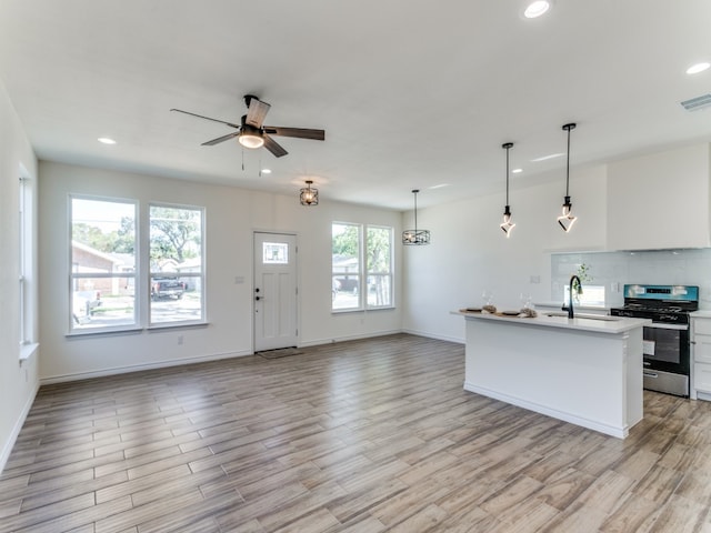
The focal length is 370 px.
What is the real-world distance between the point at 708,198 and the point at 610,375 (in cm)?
246

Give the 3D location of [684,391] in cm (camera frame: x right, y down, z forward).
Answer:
(365, 139, 408)

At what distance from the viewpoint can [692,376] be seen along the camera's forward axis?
4.03m

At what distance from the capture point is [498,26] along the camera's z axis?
6.77ft

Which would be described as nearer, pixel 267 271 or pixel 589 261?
pixel 589 261

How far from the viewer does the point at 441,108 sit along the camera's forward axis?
3125 mm

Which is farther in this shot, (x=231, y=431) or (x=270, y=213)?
(x=270, y=213)

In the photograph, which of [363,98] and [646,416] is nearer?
[363,98]

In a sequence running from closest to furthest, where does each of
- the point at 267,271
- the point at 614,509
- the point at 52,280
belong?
the point at 614,509
the point at 52,280
the point at 267,271

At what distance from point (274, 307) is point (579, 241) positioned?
5.00 meters

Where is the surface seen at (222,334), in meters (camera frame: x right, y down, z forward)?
(-2.17, 1.12, 6.00)

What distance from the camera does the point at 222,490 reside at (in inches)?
94.3

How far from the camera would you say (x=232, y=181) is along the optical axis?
5660 mm

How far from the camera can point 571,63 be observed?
2.44m

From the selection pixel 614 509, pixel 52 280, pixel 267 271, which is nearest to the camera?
pixel 614 509

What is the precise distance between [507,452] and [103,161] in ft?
18.0

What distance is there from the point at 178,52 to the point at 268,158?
86.1 inches

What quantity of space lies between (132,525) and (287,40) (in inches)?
116

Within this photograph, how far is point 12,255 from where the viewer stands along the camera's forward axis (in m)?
3.12

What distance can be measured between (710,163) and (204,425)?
5.86 metres

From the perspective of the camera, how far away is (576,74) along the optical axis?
8.45 ft

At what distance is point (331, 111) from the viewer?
320 cm

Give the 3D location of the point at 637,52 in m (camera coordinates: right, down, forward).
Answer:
(1.77, -1.34, 2.31)
